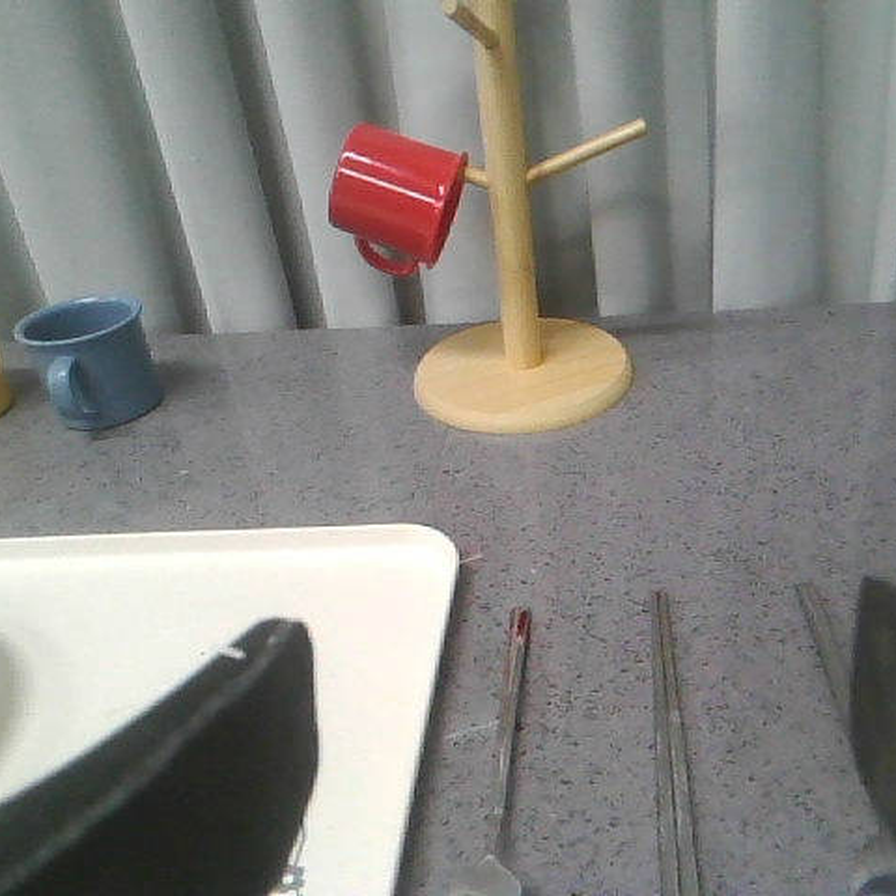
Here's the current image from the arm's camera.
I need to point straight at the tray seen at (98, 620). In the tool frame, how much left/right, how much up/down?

left: 230 millimetres, down: 170 millimetres

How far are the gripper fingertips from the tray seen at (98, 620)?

about 400 millimetres

